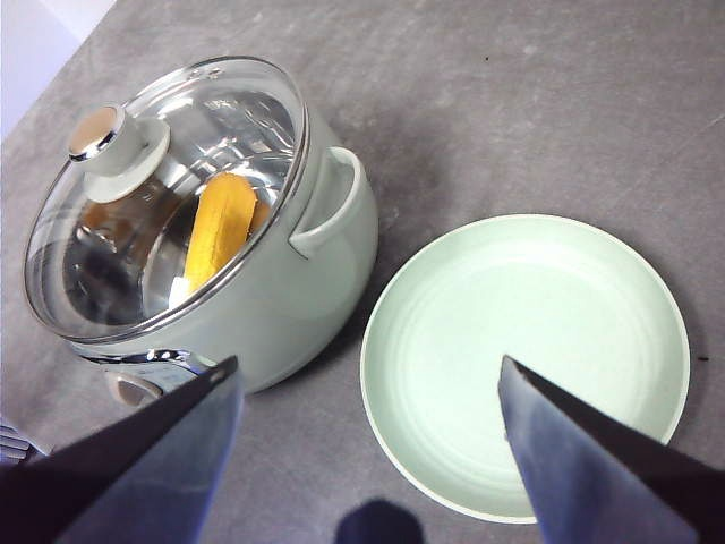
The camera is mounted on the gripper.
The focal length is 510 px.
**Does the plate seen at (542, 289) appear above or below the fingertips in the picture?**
In the picture, the plate seen at (542, 289) is above the fingertips.

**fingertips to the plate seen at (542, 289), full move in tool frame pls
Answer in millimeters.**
It's 119 millimeters right, 69 millimeters down and 212 millimeters forward in the gripper's frame.

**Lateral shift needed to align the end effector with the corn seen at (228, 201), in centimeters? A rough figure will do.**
Looks like 11 centimeters left.

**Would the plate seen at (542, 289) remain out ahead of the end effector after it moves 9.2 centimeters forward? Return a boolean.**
True

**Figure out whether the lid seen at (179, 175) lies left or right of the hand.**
Left.

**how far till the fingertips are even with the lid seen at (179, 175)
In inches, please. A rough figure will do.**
Around 14 inches forward.

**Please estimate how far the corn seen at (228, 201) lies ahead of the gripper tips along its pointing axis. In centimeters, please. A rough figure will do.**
Close to 29 centimeters.

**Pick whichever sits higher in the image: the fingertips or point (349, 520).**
The fingertips are higher in the image.

